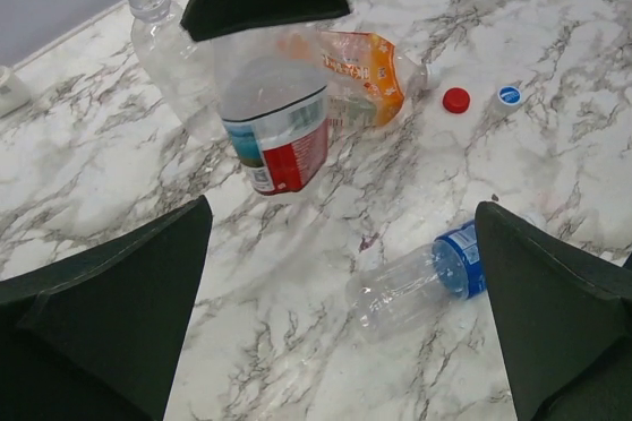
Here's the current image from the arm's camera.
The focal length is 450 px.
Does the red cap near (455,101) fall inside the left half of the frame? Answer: no
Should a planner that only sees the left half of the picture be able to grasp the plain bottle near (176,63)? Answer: yes
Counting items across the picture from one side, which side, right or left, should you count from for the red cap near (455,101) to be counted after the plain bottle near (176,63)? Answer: left
